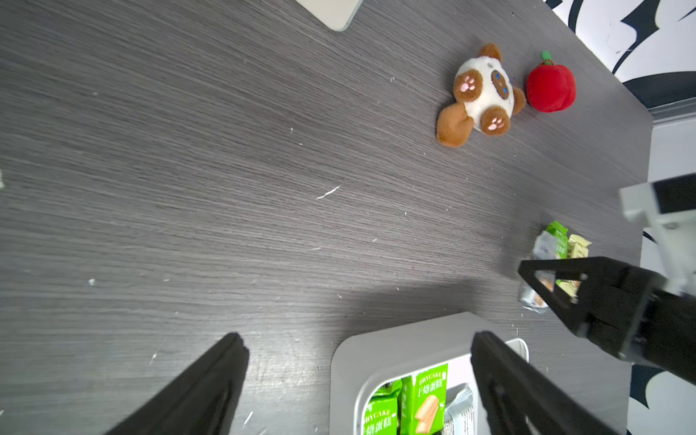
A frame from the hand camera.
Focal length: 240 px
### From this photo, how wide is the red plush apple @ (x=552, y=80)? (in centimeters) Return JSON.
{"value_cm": 6.6}

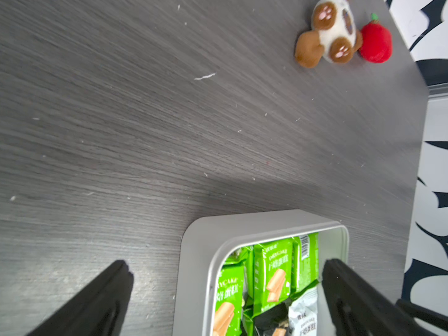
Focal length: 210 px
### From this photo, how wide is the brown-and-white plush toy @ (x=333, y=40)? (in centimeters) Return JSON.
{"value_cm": 8.1}

